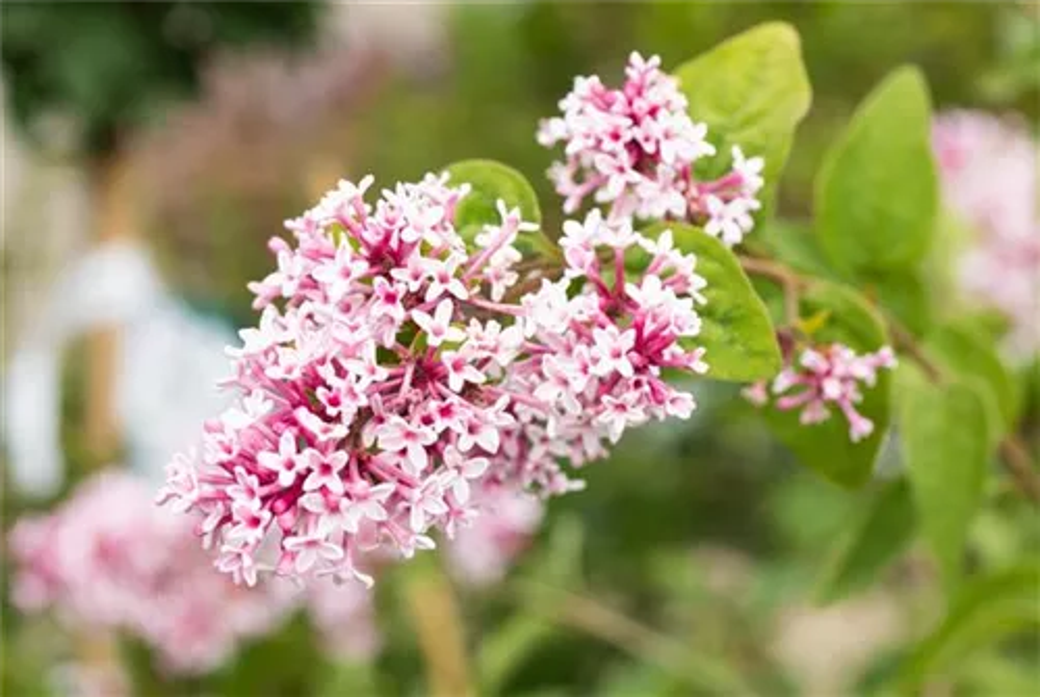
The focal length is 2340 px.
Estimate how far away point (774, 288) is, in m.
0.43
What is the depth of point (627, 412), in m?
0.36
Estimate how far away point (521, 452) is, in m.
0.39
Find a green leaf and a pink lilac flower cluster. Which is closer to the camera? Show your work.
Green leaf: at (943, 460), depth ≈ 44.9 cm
Pink lilac flower cluster: at (427, 377), depth ≈ 36.2 cm
Comparison: 36.2 < 44.9
Closer to the camera: pink lilac flower cluster
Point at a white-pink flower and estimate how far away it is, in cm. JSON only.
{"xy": [645, 157], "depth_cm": 38.7}
